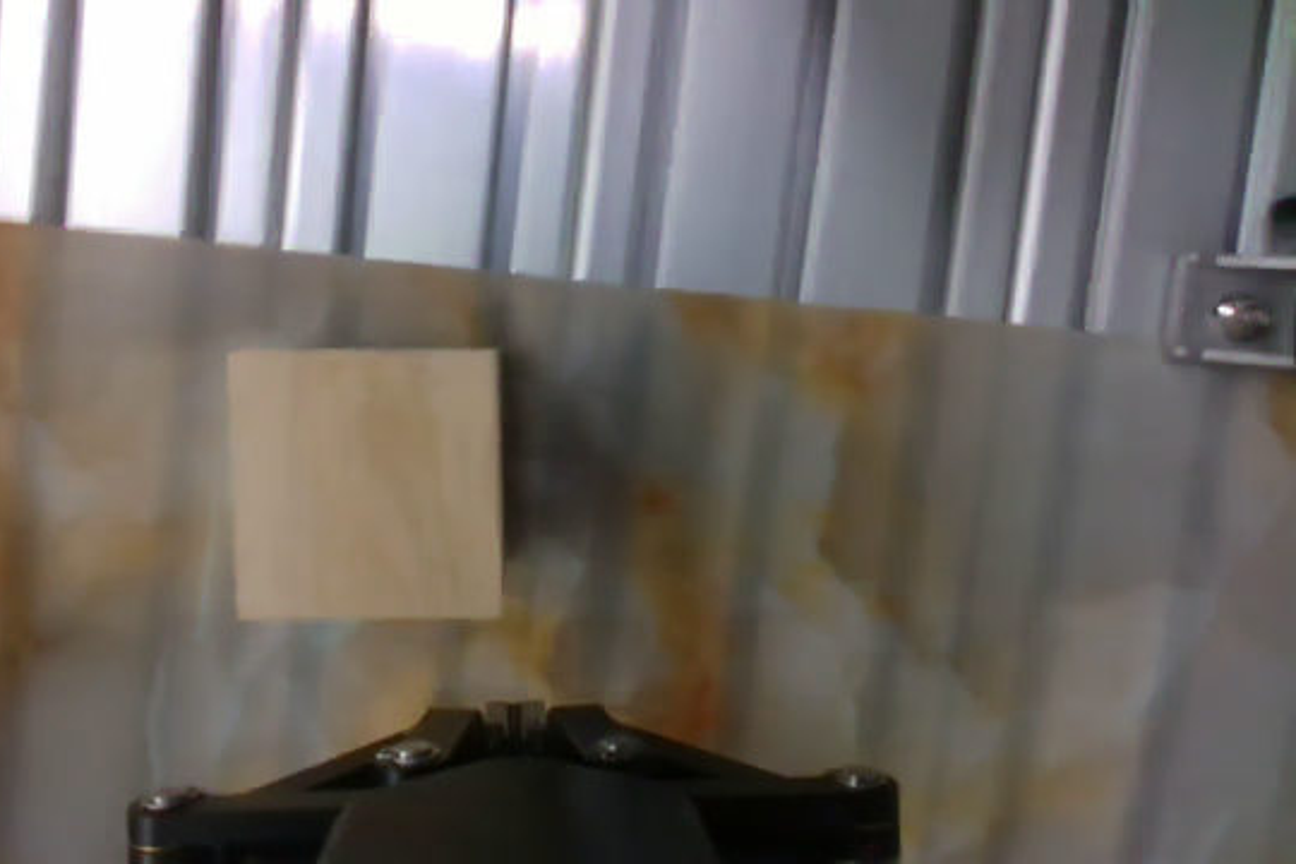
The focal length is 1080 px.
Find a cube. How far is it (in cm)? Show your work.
Pixel: (368, 488)
Edge pixels: (231, 484), (500, 484)
Span in pixels = 500 - 231 = 269 px
True span ≈ 6.0 cm
Distance from the camera = focal length × true span / span in pixels = 1080 × 6.0 / 269 = 24.1 cm
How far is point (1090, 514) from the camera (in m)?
0.300
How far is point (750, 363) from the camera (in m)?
0.295
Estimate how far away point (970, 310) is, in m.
0.296
